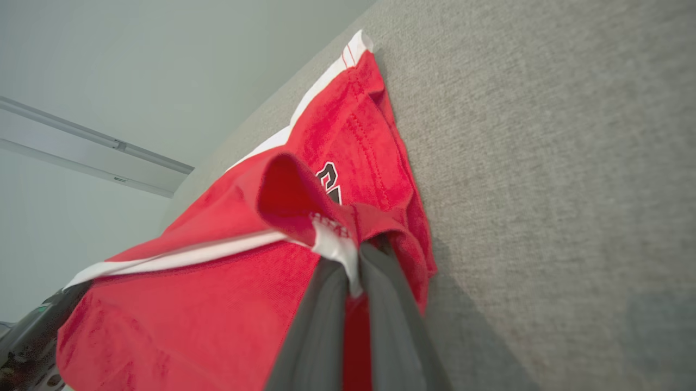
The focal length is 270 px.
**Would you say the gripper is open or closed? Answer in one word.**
Closed

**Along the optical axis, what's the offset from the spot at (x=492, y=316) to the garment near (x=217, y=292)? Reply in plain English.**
I'd say 9.3 centimetres.

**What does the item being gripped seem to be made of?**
It seems to be made of soft fabric.

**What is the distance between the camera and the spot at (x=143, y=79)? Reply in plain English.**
The camera is 65.2 centimetres from the spot at (x=143, y=79).

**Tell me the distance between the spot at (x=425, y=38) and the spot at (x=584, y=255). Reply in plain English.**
My estimate is 12.2 centimetres.

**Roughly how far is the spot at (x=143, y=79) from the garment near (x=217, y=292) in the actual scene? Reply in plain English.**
Just about 73.3 centimetres.

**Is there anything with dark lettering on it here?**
Yes, there is.

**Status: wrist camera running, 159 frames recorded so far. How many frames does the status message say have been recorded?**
The status message says 159 frames have been recorded.

